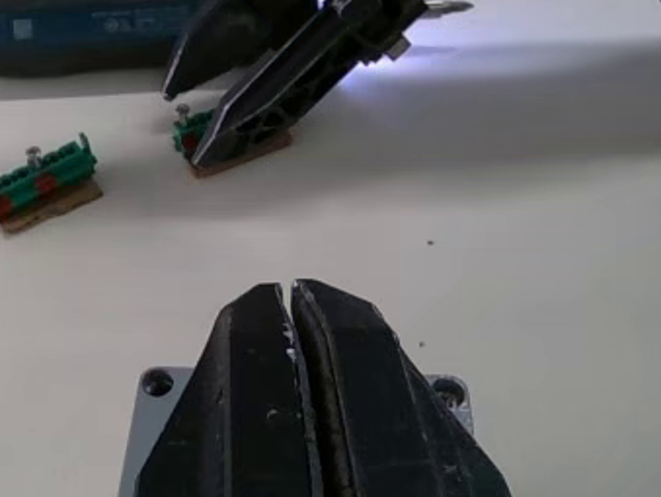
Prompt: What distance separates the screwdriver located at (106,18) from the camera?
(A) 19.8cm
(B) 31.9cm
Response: B

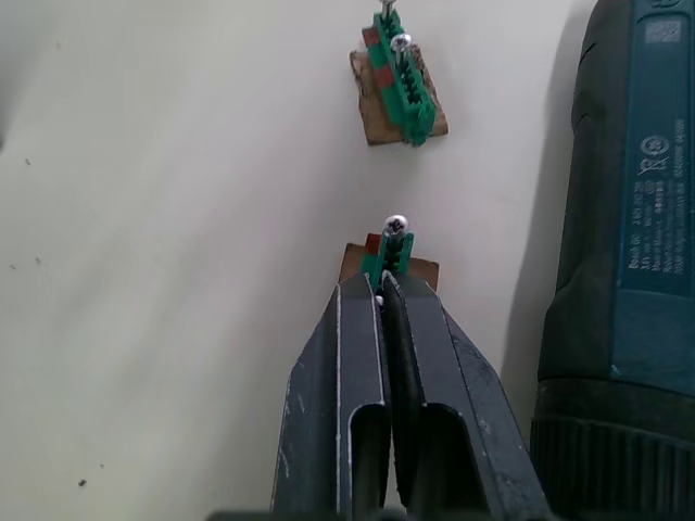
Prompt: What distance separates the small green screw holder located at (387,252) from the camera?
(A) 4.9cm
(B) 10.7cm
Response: B

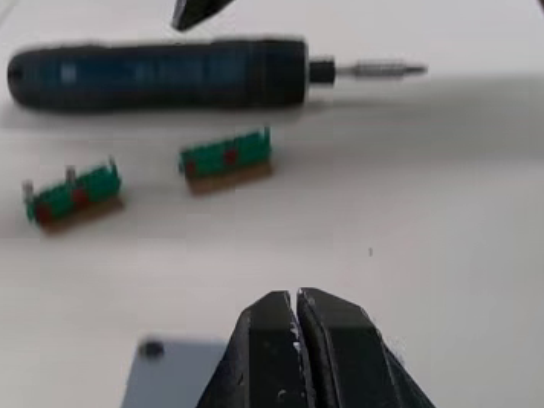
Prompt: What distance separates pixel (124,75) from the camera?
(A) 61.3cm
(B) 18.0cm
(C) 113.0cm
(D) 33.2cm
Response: D

